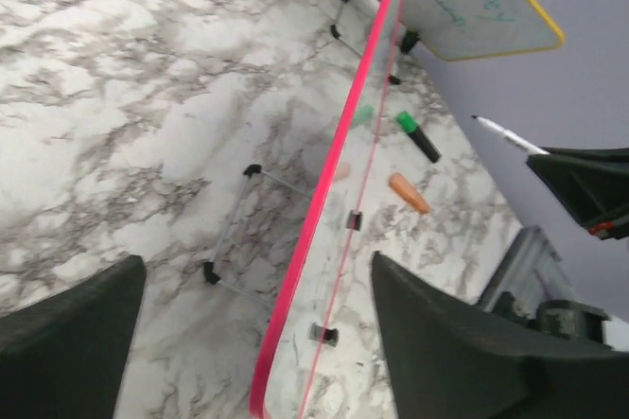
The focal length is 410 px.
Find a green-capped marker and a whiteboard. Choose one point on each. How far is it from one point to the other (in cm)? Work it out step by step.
Green-capped marker: pixel (410, 127), depth ≈ 68.8 cm
Whiteboard: pixel (480, 18), depth ≈ 60.9 cm
Difference across the image ≈ 16.8 cm
Depth difference = 68.8 - 60.9 = 7.9 cm
Distance = sqrt(difference across the image^2 + depth difference^2) = sqrt(16.8^2 + 7.9^2) = 18.6 cm
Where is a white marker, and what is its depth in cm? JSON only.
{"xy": [504, 131], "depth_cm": 40.5}
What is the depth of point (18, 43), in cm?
39.7
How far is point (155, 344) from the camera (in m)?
0.380
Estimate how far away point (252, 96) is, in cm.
53.7
